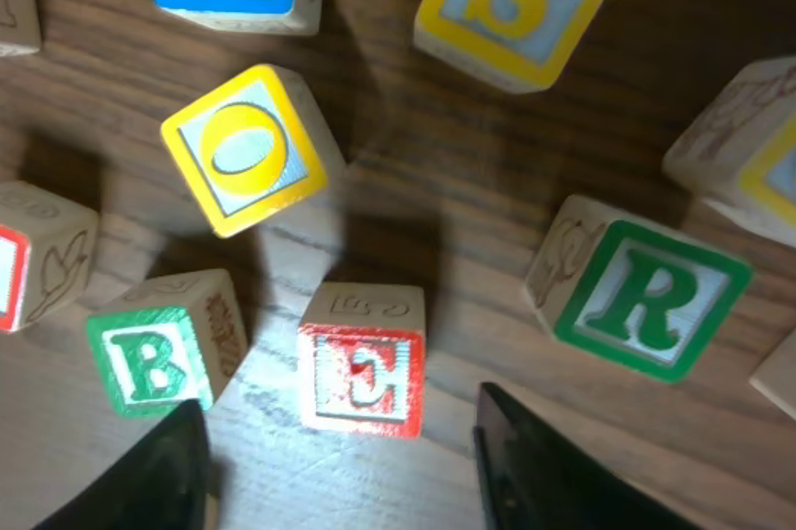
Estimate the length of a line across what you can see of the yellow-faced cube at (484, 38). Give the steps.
True size ≈ 3.2 cm
Edges: (413, 38), (579, 38)
Size in pixels = 579 − 413 = 166 px
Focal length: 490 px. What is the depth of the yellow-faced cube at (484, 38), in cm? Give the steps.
Depth = focal length × true size ÷ size in pixels = 490 × 3.2 ÷ 166 = 9.4 cm
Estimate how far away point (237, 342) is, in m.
0.147
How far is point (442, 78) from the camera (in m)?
0.125
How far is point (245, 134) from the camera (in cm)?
10.7
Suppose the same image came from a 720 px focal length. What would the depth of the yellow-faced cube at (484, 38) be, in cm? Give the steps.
Depth = focal length × true size ÷ size in pixels = 720 × 3.2 ÷ 166 = 13.9 cm
